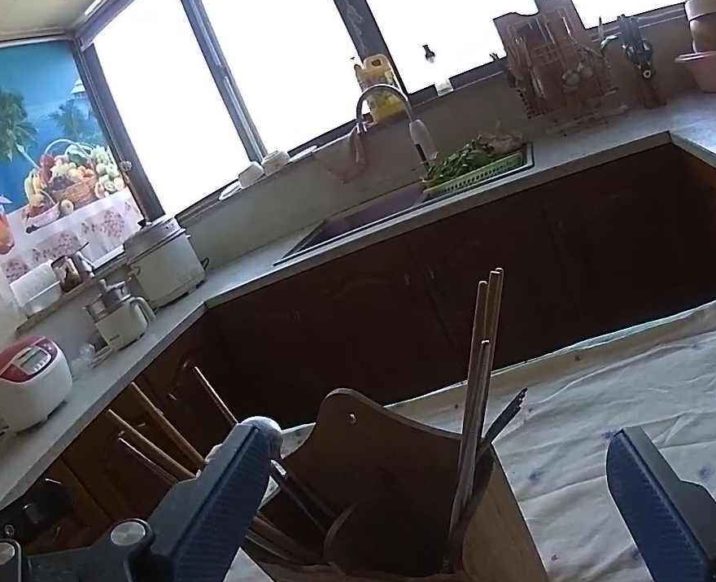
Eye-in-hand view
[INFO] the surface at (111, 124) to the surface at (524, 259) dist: 83.1 in
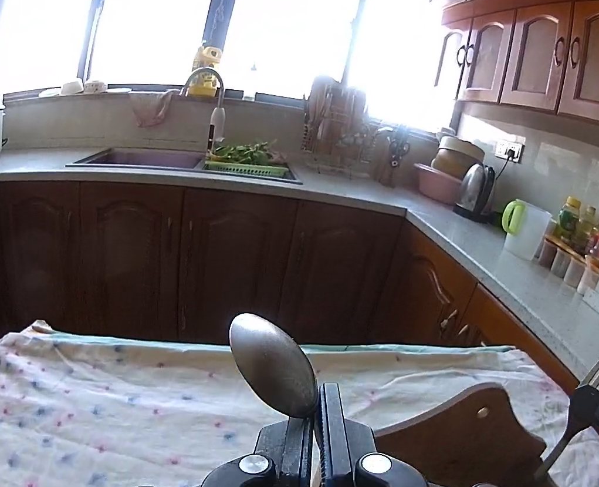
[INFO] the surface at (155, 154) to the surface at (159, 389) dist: 50.0 in
